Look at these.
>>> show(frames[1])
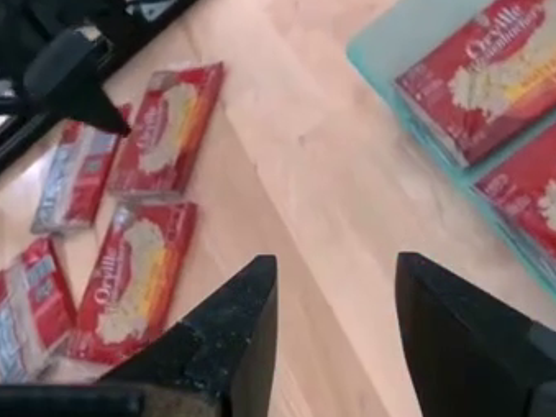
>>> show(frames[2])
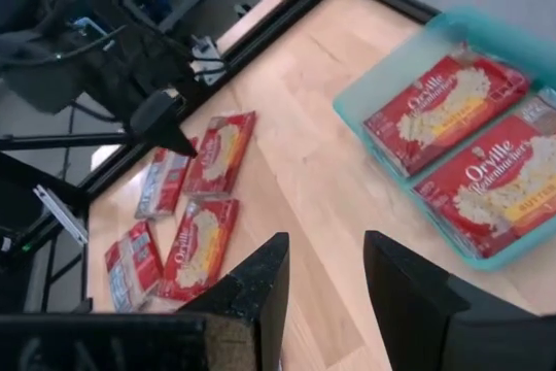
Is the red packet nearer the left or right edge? left
